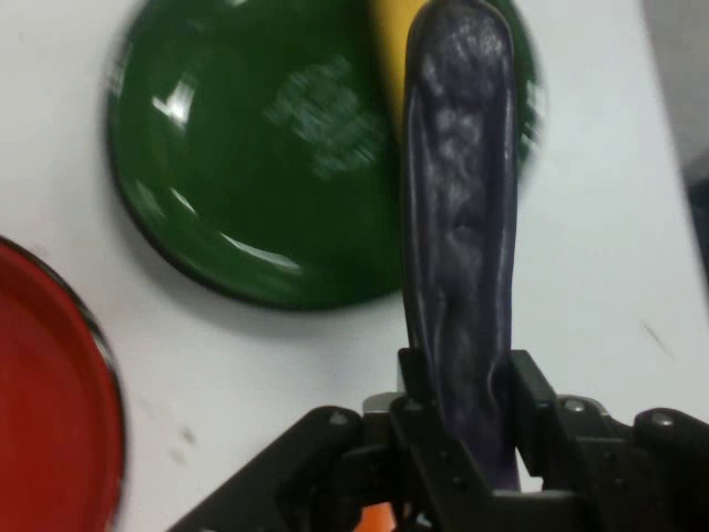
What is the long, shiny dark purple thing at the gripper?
It looks like a toy eggplant.
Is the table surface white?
Yes, it's white.
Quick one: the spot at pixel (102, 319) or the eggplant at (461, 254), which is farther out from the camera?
the spot at pixel (102, 319)
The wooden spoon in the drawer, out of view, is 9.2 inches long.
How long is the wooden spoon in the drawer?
The wooden spoon in the drawer is 9.2 inches long.
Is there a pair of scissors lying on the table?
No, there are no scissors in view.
